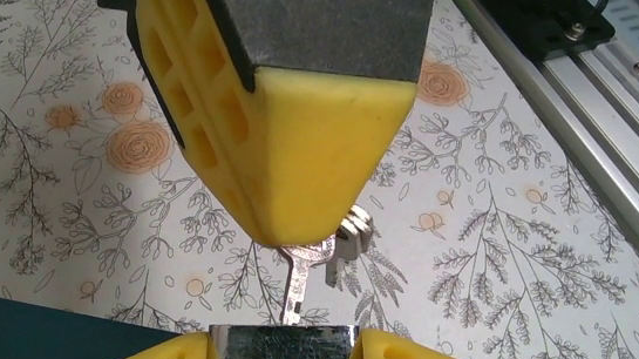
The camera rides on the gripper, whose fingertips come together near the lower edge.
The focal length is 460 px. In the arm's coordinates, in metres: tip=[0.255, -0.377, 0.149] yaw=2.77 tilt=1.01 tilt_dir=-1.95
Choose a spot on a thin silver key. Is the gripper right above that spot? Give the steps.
Thin silver key: at (306, 257)
Spot straight below the gripper: (283, 355)
Offset right in the image: about 0.005 m
Offset up in the image: about 0.019 m
Image right, in the arm's axes = (cos(yaw), sin(yaw)) = (cos(2.77), sin(2.77)) = (-0.932, 0.363)
Image up, in the arm's axes = (-sin(yaw), cos(yaw)) = (-0.363, -0.932)
Move = offset right * image right + offset up * image up = 0.005 * (-0.932, 0.363) + 0.019 * (-0.363, -0.932) = (-0.012, -0.016) m
Goal = tip + move = (0.255, -0.377) + (-0.012, -0.016) = (0.243, -0.393) m
Length of the move = sqrt((-0.012)^2 + (-0.016)^2) = 0.02000 m
Lined up (within 0.02 m)? 0.02000 >= 0.02, so no
